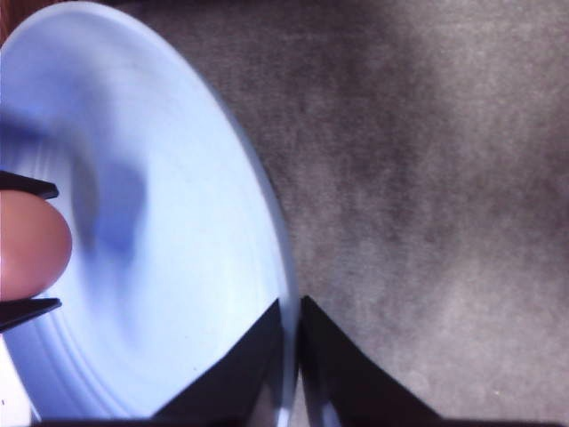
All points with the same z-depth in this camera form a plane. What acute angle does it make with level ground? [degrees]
37°
